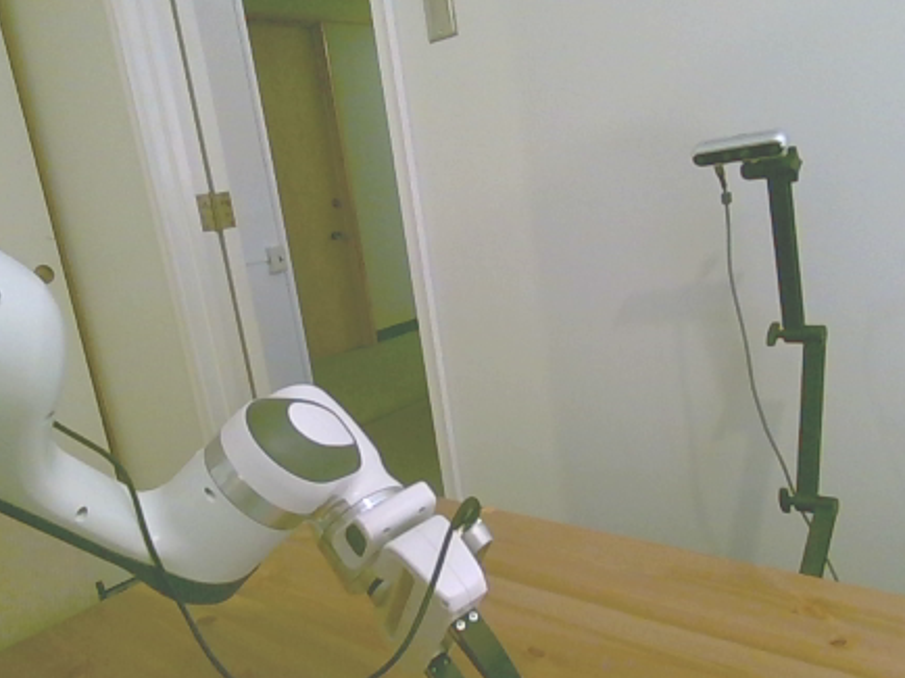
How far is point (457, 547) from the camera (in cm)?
59.2
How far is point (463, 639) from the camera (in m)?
0.59
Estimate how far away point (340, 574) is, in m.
0.66
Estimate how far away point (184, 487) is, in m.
0.61
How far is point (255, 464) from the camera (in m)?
0.59
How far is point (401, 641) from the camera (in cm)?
69.6
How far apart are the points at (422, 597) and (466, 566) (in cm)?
4.9
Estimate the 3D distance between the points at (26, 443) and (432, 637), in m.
0.31
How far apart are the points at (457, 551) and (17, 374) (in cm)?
30.3
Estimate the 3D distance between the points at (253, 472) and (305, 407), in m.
0.07
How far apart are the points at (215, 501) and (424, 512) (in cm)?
15.3
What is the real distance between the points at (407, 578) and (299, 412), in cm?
15.1
